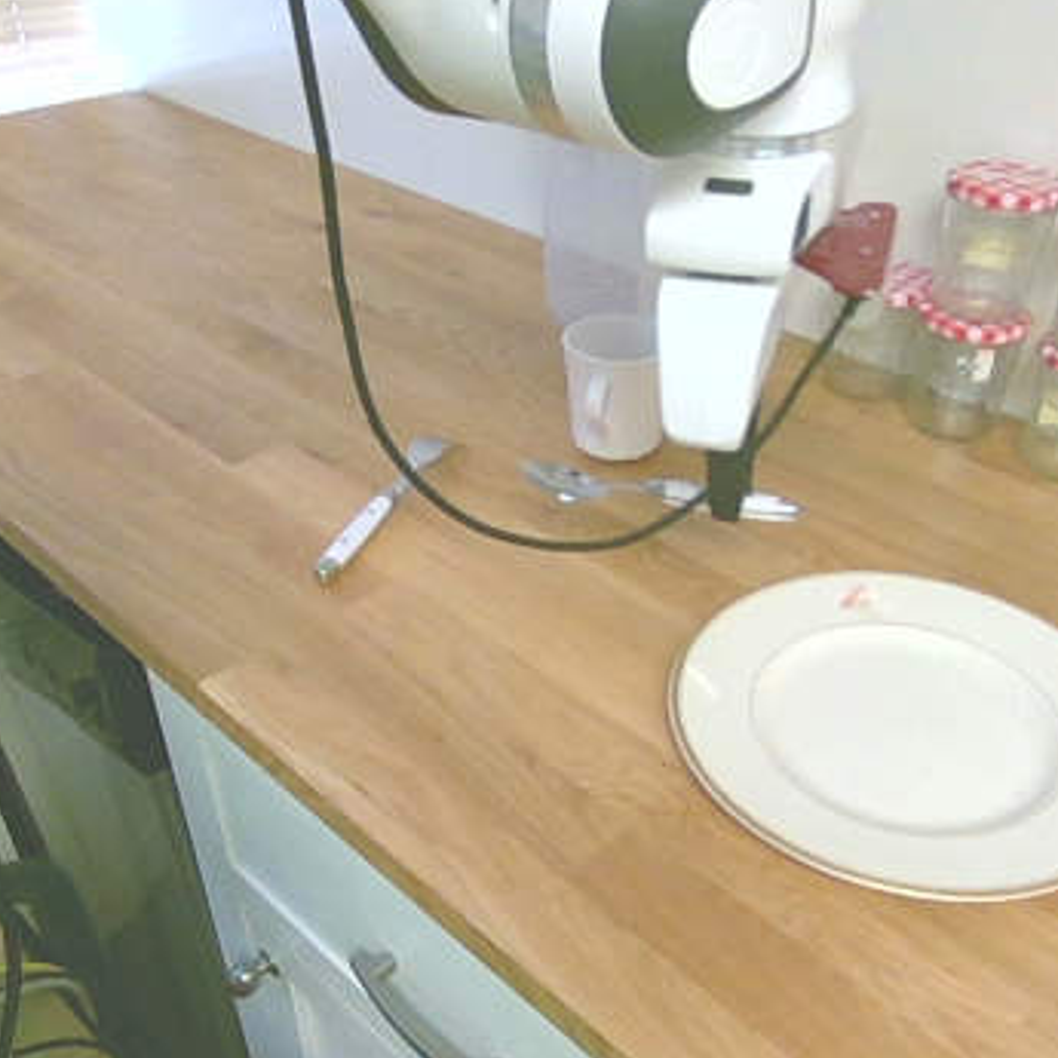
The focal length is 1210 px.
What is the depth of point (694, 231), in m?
0.51
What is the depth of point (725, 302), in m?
0.52
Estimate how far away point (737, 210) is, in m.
0.51
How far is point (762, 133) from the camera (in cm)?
51.9
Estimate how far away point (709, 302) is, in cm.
52.0
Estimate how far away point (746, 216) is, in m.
0.51
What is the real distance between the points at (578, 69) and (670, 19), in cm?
3.8
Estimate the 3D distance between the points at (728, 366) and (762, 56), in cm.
12.4
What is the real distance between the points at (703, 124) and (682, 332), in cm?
9.5
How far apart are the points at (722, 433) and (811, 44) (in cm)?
16.0
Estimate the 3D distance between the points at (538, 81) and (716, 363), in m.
0.14
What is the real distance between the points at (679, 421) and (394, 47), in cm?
19.6
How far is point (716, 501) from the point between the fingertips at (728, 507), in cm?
1.6
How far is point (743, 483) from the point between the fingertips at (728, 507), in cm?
3.2
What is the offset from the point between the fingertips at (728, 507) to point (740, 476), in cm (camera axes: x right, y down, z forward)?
0.2, -1.3, -3.3
